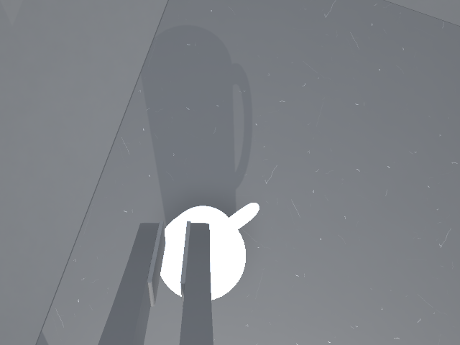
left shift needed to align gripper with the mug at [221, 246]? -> No.
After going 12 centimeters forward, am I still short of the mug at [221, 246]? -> Yes.
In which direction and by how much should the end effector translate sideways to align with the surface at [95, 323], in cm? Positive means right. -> -14.3
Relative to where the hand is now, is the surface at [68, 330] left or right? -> left
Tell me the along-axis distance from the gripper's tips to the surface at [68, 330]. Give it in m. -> 0.200
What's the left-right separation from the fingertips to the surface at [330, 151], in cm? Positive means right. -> 17.1
